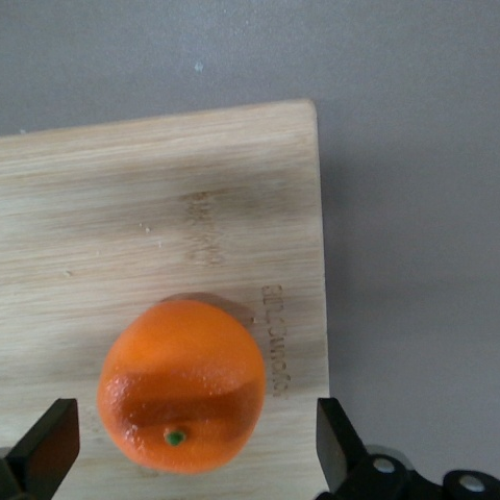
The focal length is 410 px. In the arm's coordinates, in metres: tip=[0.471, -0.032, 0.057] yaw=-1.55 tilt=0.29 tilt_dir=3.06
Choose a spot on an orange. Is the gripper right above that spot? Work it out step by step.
Orange: pixel (182, 384)
Where the gripper would land: (198, 407)
Error right in the image ≈ -0.005 m
Error up in the image ≈ 0.013 m
Image right, in the arm's axes = (cos(yaw), sin(yaw)) = (cos(-1.55), sin(-1.55)) = (0.021, -1.000)
Image up, in the arm's axes = (-sin(yaw), cos(yaw)) = (1.000, 0.021)
Move = error right × image right + error up × image up = -0.005 × (0.021, -1.000) + 0.013 × (1.000, 0.021) = (0.013, 0.005) m
Target = tip + move = (0.471, -0.032) + (0.013, 0.005) = (0.484, -0.027) m
Distance to move = √(0.013² + 0.005²) = 0.014 m
Lined up (within 0.02 m)? 0.014 < 0.02, so yes
